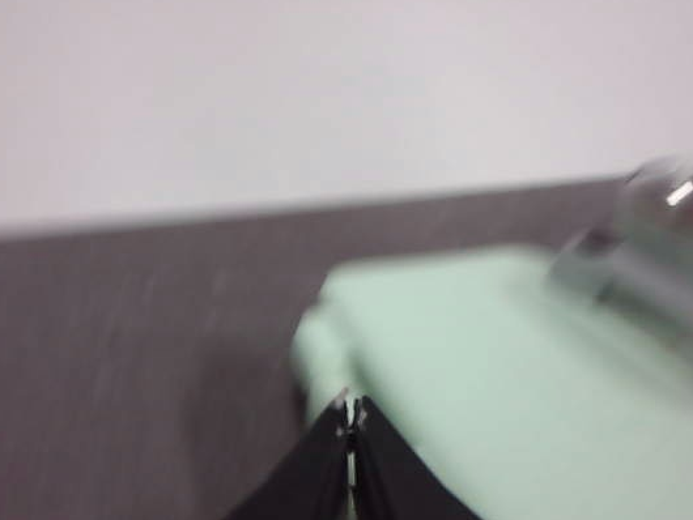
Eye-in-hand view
Operator: Which lies at a shorter distance from the camera: the flat griddle cover seen at column 511, row 406 or the surface at column 557, row 275?
Robot: Of the flat griddle cover seen at column 511, row 406 and the surface at column 557, row 275, nearest the camera position is the flat griddle cover seen at column 511, row 406.
Operator: Looking at this photo, is the surface at column 583, row 518 or the surface at column 98, row 114 farther from where the picture was taken?
Robot: Of the surface at column 583, row 518 and the surface at column 98, row 114, the more remote from the camera is the surface at column 98, row 114.
Operator: Of the surface at column 653, row 435 and the surface at column 77, row 116, is the latter farther from the camera? Answer yes or no.
Robot: Yes
Operator: Can you tell how much farther the camera is from the surface at column 205, row 314 than from the surface at column 106, row 420 in millimeters?
Robot: The front-to-back separation from the surface at column 106, row 420 back to the surface at column 205, row 314 is 129 mm.
Operator: Between the surface at column 205, row 314 and the surface at column 653, row 435, how far is it in millimeters?
Robot: The distance from the surface at column 653, row 435 to the surface at column 205, row 314 is 370 mm.
